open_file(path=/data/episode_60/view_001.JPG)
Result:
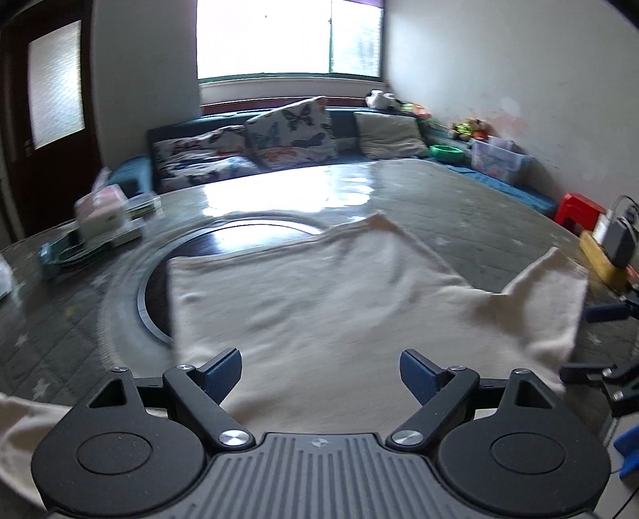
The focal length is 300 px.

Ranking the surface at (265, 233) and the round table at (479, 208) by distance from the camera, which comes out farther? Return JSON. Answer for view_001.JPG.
{"result": "round table at (479, 208)"}
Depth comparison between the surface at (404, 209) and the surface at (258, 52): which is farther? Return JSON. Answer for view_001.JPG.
{"result": "surface at (258, 52)"}
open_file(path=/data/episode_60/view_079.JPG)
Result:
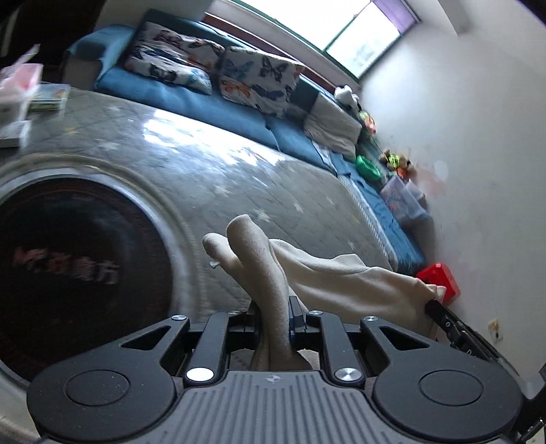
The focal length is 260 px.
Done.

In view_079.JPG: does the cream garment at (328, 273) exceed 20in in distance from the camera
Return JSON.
{"result": false}
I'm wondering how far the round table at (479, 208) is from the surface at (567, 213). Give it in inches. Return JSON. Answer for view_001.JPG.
{"result_in": 58.0}
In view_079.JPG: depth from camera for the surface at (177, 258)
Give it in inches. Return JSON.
{"result_in": 10.1}
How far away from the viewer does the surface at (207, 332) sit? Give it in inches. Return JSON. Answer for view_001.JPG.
{"result_in": 9.2}
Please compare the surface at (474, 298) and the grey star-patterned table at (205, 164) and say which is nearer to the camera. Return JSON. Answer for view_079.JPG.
{"result": "grey star-patterned table at (205, 164)"}
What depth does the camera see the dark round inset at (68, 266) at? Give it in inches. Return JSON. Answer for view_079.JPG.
{"result_in": 6.9}
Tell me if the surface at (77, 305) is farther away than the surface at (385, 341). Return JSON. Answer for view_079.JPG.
{"result": true}
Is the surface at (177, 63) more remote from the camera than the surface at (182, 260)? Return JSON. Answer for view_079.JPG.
{"result": true}
